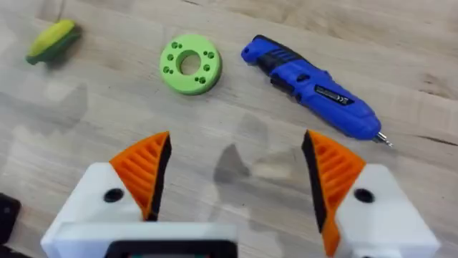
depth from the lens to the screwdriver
0.331 m
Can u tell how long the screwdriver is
0.228 m
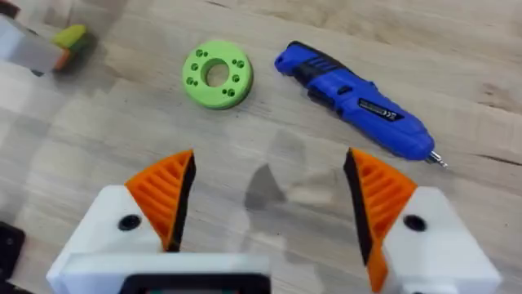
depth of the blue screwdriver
0.332 m
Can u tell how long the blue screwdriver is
0.232 m
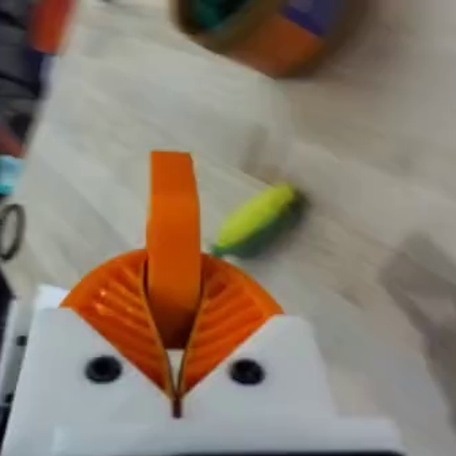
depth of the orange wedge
0.153 m
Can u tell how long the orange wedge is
0.069 m
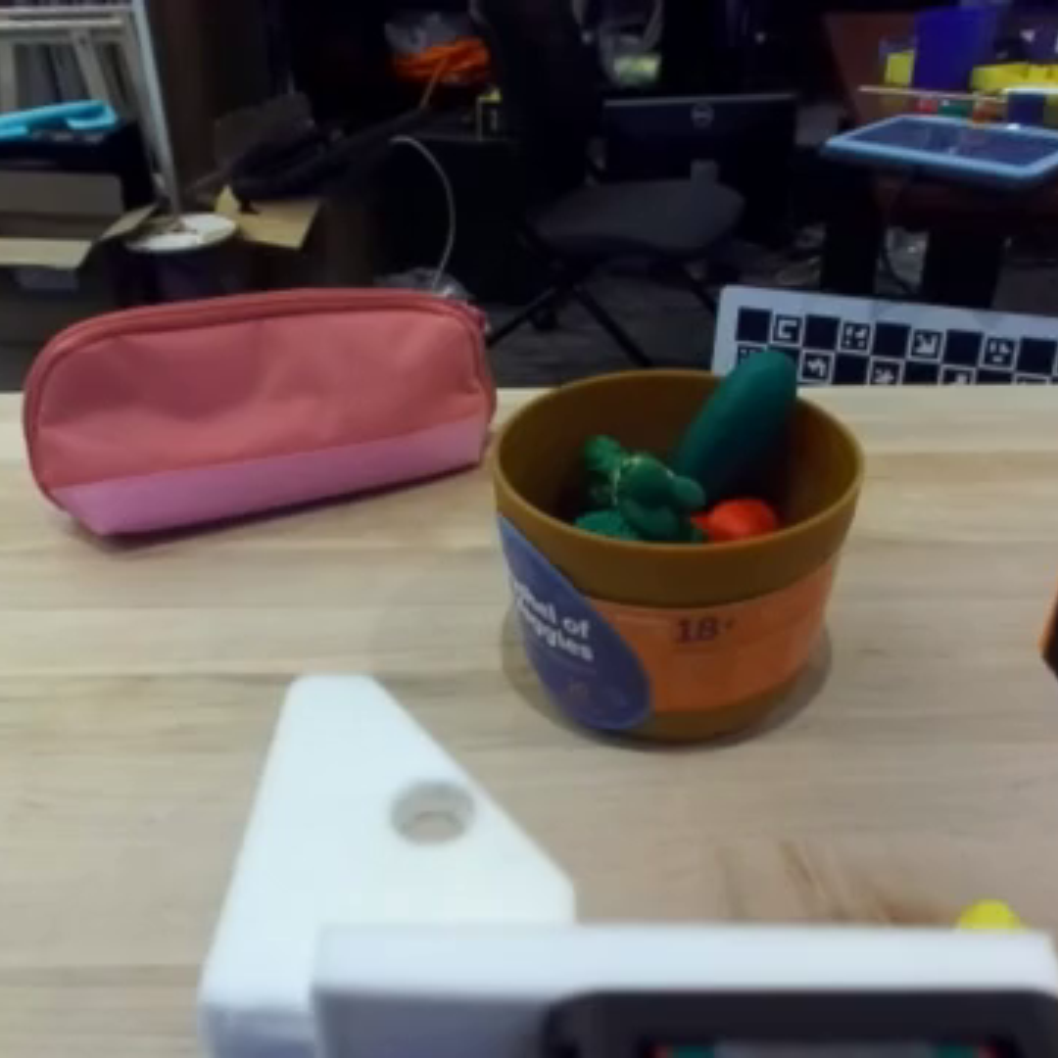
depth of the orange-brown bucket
0.355 m
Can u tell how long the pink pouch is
0.233 m
